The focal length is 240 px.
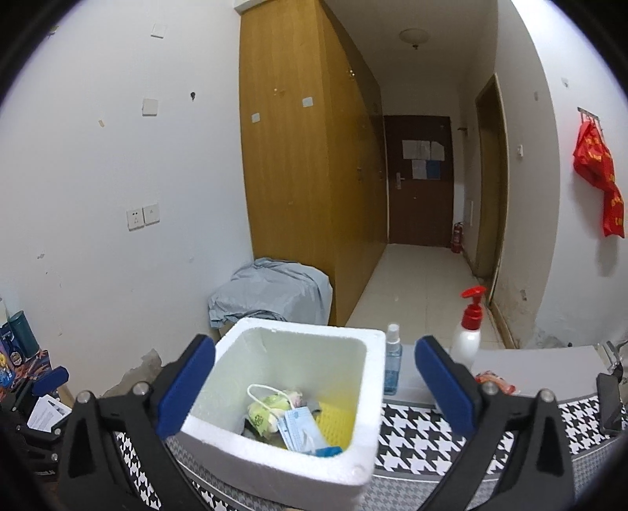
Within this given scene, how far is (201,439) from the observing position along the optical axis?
12.9 cm

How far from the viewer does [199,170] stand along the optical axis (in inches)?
43.84

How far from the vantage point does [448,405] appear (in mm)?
71

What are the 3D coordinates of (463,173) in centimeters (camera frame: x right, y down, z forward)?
(221.5, -138.6, 287.8)

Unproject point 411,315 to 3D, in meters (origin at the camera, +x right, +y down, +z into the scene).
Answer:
(0.806, 0.395, 1.855)

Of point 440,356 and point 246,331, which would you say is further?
point 246,331

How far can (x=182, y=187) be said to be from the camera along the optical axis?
1032mm

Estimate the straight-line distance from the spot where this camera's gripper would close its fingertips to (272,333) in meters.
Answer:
0.159

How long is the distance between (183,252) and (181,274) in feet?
0.355

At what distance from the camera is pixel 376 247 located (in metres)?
2.750

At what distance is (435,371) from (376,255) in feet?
9.402

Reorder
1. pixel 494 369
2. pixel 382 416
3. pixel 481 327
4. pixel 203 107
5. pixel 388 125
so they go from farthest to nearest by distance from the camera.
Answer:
pixel 388 125
pixel 481 327
pixel 203 107
pixel 494 369
pixel 382 416

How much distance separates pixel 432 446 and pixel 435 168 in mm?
3679

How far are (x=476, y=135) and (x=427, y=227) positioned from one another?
1685 mm

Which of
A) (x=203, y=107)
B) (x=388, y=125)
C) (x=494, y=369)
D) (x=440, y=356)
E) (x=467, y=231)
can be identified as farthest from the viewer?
(x=388, y=125)

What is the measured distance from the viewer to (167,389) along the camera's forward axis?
2.61 inches

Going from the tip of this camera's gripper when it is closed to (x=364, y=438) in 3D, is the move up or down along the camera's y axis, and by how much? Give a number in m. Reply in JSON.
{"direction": "down", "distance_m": 0.081}

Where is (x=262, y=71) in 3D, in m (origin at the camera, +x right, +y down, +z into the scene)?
(-0.333, -1.245, 1.130)

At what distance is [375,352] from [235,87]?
1.701 m

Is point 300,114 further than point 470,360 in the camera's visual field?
Yes

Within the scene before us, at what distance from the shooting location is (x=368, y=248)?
2.342 meters

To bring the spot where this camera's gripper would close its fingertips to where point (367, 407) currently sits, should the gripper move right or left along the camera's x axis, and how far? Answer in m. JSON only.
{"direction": "right", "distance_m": 0.040}

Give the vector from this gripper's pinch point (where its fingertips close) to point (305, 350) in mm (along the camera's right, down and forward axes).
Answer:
(-11, 60, 139)

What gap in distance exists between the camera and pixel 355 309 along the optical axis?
6.631ft

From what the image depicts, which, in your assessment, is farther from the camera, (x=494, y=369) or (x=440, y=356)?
(x=494, y=369)

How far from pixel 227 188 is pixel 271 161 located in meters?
0.312

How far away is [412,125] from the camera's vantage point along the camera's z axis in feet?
9.654
